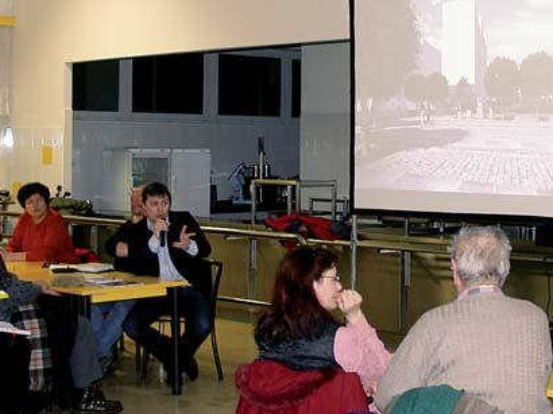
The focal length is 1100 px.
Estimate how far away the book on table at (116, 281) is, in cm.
639.1
